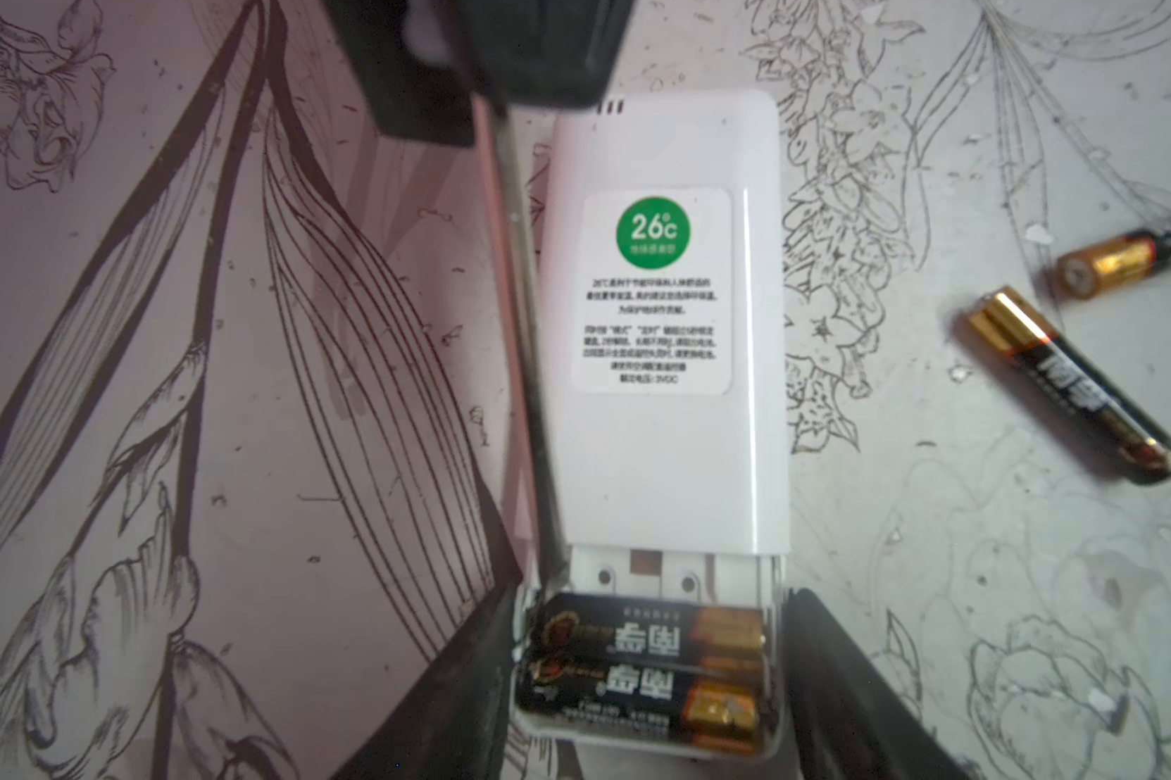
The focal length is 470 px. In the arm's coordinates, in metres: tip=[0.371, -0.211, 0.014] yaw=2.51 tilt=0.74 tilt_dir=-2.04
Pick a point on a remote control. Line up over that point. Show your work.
Remote control: at (659, 462)
Where the gripper would land: (645, 622)
Offset right in the picture ≈ 0.004 m
Offset up in the picture ≈ 0.028 m
Picture right, in the arm's axes = (cos(yaw), sin(yaw)) = (cos(2.51), sin(2.51)) = (-0.807, 0.590)
Picture up, in the arm's axes = (-sin(yaw), cos(yaw)) = (-0.590, -0.807)
Move = offset right * picture right + offset up * picture up = 0.004 * (-0.807, 0.590) + 0.028 * (-0.590, -0.807) = (-0.020, -0.020) m
Target = tip + move = (0.371, -0.211) + (-0.020, -0.020) = (0.351, -0.231) m
Length of the move = sqrt((-0.020)^2 + (-0.020)^2) = 0.028 m
Lined up before the move (within 0.02 m)? 0.028 >= 0.02, so no
